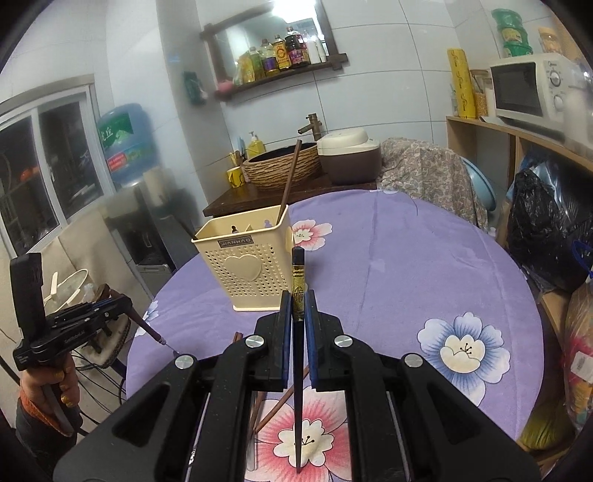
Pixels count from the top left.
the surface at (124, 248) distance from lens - 101.5 cm
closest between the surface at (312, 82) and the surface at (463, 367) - The surface at (463, 367)
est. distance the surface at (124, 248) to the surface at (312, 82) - 138.6 cm
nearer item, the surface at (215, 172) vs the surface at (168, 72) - The surface at (168, 72)
